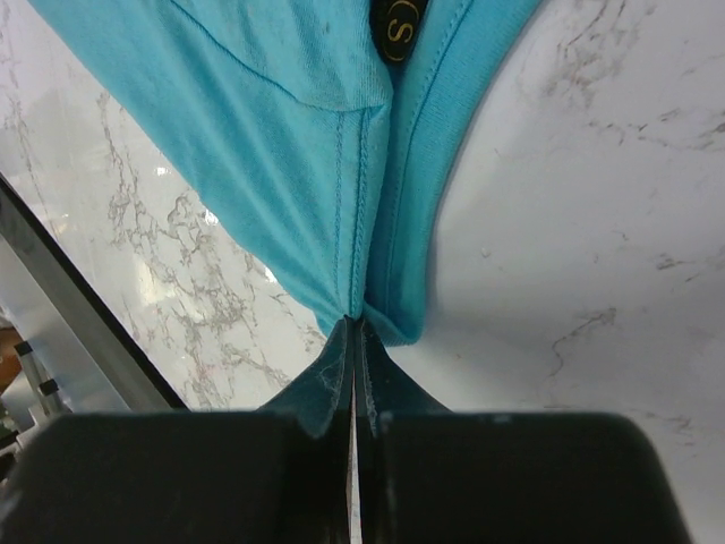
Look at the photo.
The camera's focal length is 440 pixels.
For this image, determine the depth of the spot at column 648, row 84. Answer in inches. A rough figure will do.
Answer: approx. 3 inches
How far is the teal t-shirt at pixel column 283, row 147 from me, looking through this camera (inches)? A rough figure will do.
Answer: approx. 6 inches
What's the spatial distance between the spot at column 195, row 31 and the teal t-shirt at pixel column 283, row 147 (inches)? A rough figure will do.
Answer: approx. 2 inches
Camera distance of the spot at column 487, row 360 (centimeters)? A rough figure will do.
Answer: approx. 14 centimeters
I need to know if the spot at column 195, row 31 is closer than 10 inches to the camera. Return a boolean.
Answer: true
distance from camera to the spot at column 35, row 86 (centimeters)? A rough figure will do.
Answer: approx. 30 centimeters
